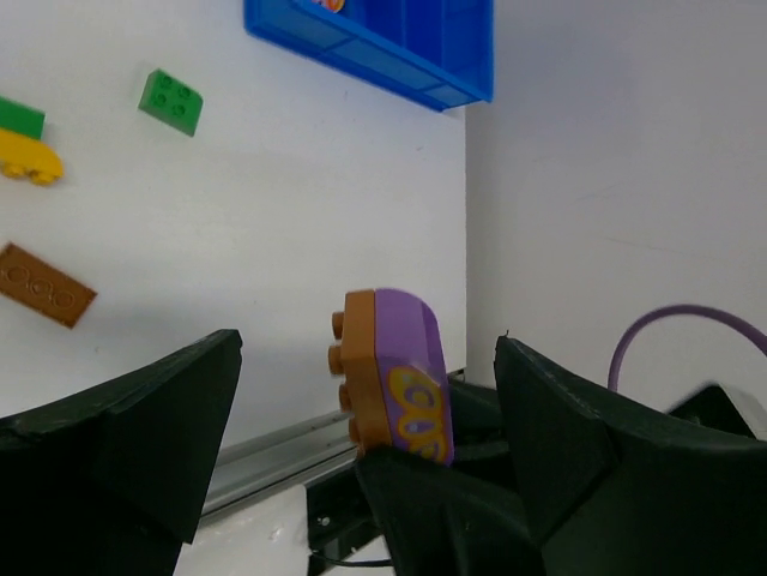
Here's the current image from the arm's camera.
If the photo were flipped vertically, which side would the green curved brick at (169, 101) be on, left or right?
left
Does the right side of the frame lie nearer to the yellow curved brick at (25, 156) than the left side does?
no
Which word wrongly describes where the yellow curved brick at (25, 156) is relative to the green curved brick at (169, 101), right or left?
right
